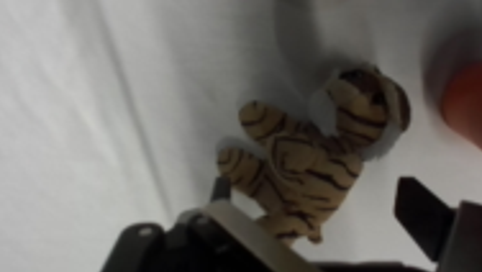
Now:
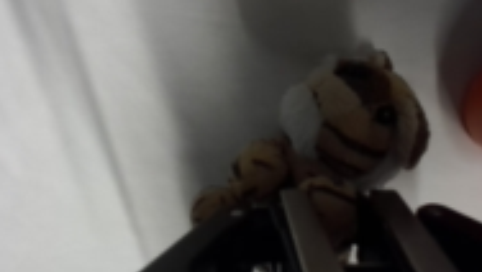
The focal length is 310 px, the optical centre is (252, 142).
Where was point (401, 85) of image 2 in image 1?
[391, 93]
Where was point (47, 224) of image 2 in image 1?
[134, 200]
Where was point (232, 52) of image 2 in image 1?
[271, 70]
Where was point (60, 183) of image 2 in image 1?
[144, 169]
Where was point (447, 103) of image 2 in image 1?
[429, 102]
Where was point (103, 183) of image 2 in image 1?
[177, 168]
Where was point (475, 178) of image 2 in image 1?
[453, 156]
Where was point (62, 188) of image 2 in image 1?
[146, 173]
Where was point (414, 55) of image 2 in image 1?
[403, 67]
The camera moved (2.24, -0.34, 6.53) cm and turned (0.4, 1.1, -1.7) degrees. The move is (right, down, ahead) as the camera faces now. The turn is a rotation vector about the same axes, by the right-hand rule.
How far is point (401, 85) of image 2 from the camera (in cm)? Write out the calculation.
Match in image 1: (391, 93)
Lens distortion: small
Corrected for the turn = (391, 93) rotated by (-0.4, -1.1, 1.7) degrees = (385, 100)
Shift in x = 385 - 401 = -16 px
Pixels from centre = 385 - 252 = 133 px
Depth = (focal length × move right - pixels from centre × move ahead) / shift = (310 × 2.24 - 133 × 6.53) / (-16) = (694.4 - 868.49) / (-16) = -174.09 / (-16) = 10.9 cm
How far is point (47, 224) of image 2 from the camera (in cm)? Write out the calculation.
Match in image 1: (134, 200)
Lens distortion: small
Corrected for the turn = (134, 200) rotated by (-0.4, -1.1, 1.7) degrees = (125, 199)
Shift in x = 125 - 47 = 78 px
Pixels from centre = 125 - 252 = -127 px
Depth = (focal length × move right - pixels from centre × move ahead) / shift = (310 × 2.24 - (-127) × 6.53) / 78 = (694.4 - (-829.31)) / 78 = 1523.71 / 78 = 19.5 cm
